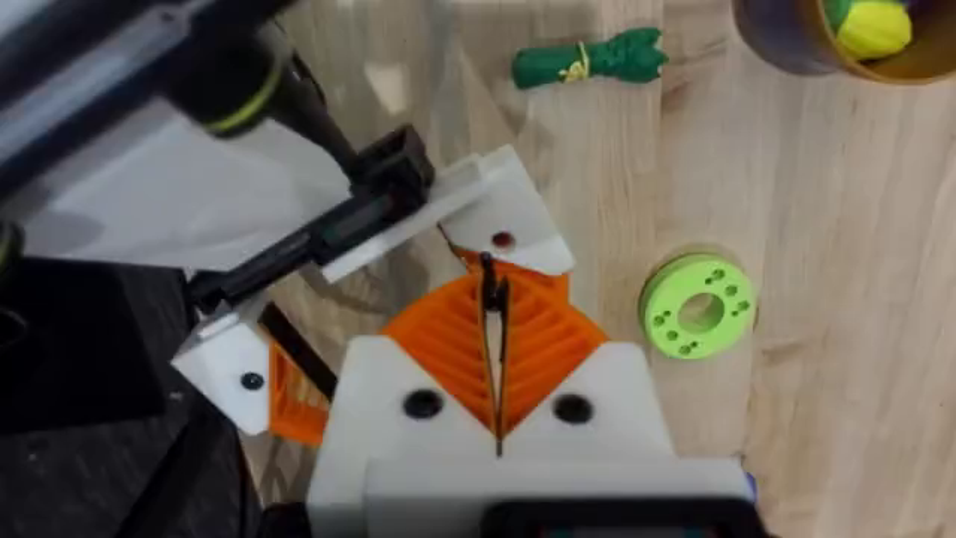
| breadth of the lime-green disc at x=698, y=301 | 0.09 m |
